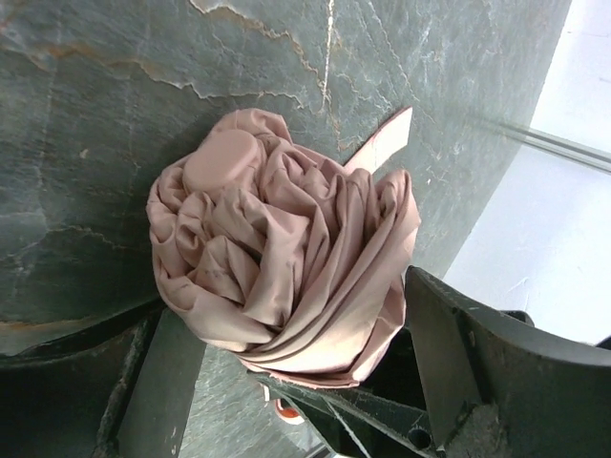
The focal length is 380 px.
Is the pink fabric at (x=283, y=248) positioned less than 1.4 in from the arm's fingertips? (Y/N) N
